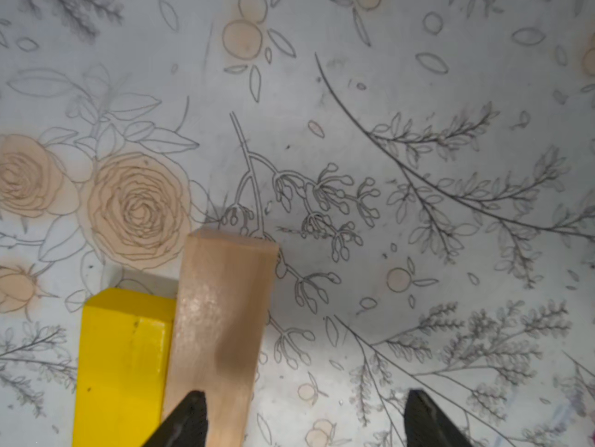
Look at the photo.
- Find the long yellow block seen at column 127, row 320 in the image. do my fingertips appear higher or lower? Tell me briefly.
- The fingertips are lower in the image.
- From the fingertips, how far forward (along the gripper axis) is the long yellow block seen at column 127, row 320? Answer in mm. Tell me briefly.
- That'd be 15 millimeters.
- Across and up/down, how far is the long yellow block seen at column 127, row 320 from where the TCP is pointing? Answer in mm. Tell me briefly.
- Slide 59 millimeters to the left and 18 millimeters up.
